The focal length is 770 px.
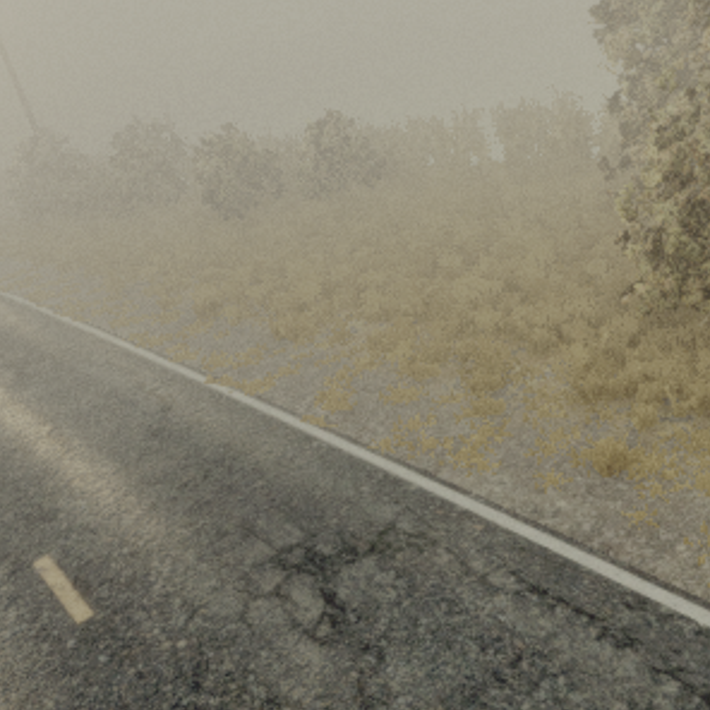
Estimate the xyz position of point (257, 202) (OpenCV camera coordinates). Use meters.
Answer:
(-3.11, -5.33, 27.90)

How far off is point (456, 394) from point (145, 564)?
466cm

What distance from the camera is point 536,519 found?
27.3 ft

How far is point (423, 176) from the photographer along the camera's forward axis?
83.1 feet

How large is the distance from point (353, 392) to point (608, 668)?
720 centimetres

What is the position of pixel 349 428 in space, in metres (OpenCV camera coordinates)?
(0.00, 1.07, 11.55)

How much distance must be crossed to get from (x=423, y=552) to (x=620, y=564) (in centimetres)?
209

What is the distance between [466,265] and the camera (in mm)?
17231

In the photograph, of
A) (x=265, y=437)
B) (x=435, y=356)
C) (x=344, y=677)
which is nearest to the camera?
(x=344, y=677)

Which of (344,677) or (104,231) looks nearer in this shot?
(344,677)

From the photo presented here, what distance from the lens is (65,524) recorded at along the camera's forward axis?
36.2 feet

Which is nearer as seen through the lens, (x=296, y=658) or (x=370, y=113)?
(x=296, y=658)

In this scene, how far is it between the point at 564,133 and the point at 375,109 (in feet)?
101

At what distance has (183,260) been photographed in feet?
75.1

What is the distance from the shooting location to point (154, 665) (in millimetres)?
7905

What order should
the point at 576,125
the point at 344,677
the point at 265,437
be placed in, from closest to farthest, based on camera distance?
the point at 344,677 < the point at 265,437 < the point at 576,125

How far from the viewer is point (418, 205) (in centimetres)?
2193

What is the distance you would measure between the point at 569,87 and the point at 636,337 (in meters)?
32.5

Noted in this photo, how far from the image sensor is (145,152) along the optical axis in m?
31.8

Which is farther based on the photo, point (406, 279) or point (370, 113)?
point (370, 113)

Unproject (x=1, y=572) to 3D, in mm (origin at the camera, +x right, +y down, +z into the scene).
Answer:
(-4135, 2625, 10415)
